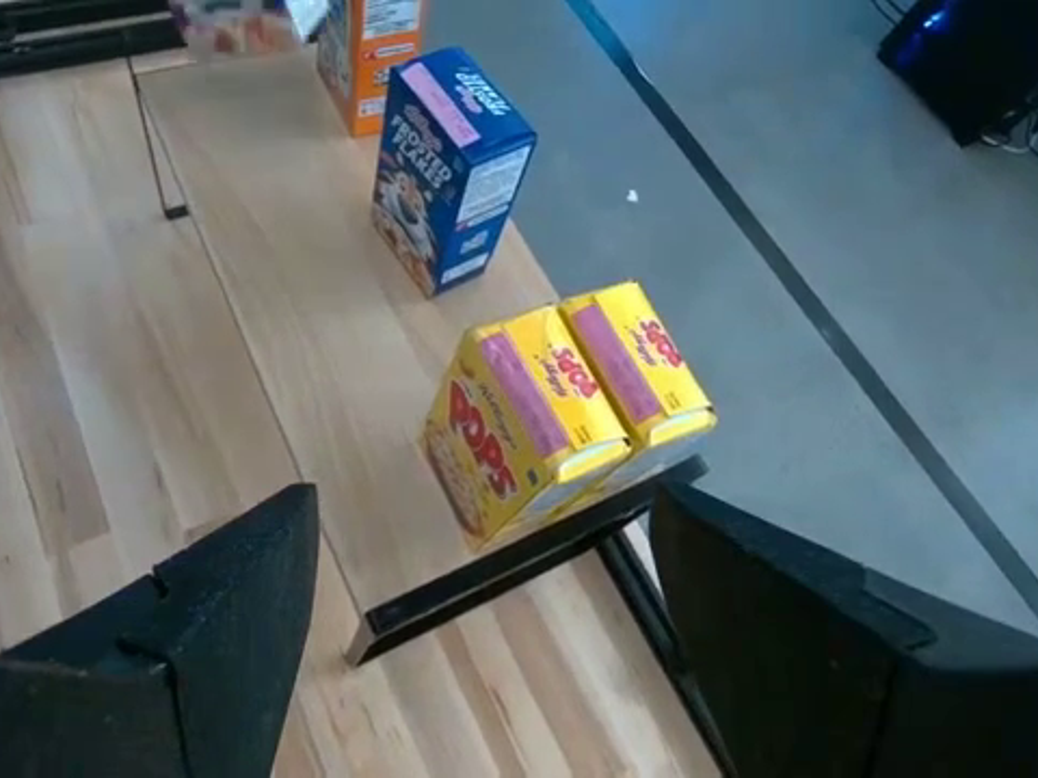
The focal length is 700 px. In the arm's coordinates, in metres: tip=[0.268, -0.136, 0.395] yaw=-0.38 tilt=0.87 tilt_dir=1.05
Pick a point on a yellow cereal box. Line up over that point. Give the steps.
Yellow cereal box: at (526, 439)
Spot straight below the gripper: (346, 707)
Gap right in the picture ≈ 0.052 m
Gap up in the picture ≈ 0.080 m
Picture right, in the arm's axes = (cos(yaw), sin(yaw)) = (cos(-0.38), sin(-0.38)) = (0.929, -0.371)
Picture up, in the arm's axes = (-sin(yaw), cos(yaw)) = (0.371, 0.929)
Move = gap right * picture right + gap up * picture up = 0.052 * (0.929, -0.371) + 0.080 * (0.371, 0.929) = (0.078, 0.055) m
Goal = tip + move = (0.268, -0.136) + (0.078, 0.055) = (0.346, -0.081) m
Length of the move = sqrt(0.078^2 + 0.055^2) = 0.095 m
Lined up already (within 0.02 m)? 0.095 >= 0.02, so no
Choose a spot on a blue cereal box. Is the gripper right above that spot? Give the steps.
Blue cereal box: at (459, 141)
Spot straight below the gripper: (346, 707)
Gap right in the picture ≈ 0.025 m
Gap up in the picture ≈ 0.229 m
Picture right, in the arm's axes = (cos(yaw), sin(yaw)) = (cos(-0.38), sin(-0.38)) = (0.929, -0.371)
Picture up, in the arm's axes = (-sin(yaw), cos(yaw)) = (0.371, 0.929)
Move = gap right * picture right + gap up * picture up = 0.025 * (0.929, -0.371) + 0.229 * (0.371, 0.929) = (0.108, 0.203) m
Goal = tip + move = (0.268, -0.136) + (0.108, 0.203) = (0.376, 0.067) m
Length of the move = sqrt(0.108^2 + 0.203^2) = 0.230 m
Lined up (within 0.02 m)? 0.230 >= 0.02, so no
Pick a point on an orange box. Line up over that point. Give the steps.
Orange box: at (373, 33)
Spot straight below the gripper: (346, 707)
Gap right in the picture ≈ -0.018 m (measured in the arm's xy plane; from this camera angle, the point appears right of the landing spot)
Gap up in the picture ≈ 0.348 m
Picture right, in the arm's axes = (cos(yaw), sin(yaw)) = (cos(-0.38), sin(-0.38)) = (0.929, -0.371)
Picture up, in the arm's axes = (-sin(yaw), cos(yaw)) = (0.371, 0.929)
Move = gap right * picture right + gap up * picture up = -0.018 * (0.929, -0.371) + 0.348 * (0.371, 0.929) = (0.112, 0.330) m
Goal = tip + move = (0.268, -0.136) + (0.112, 0.330) = (0.380, 0.194) m
Length of the move = sqrt(0.112^2 + 0.330^2) = 0.348 m
Lined up already (within 0.02 m)? 0.348 >= 0.02, so no
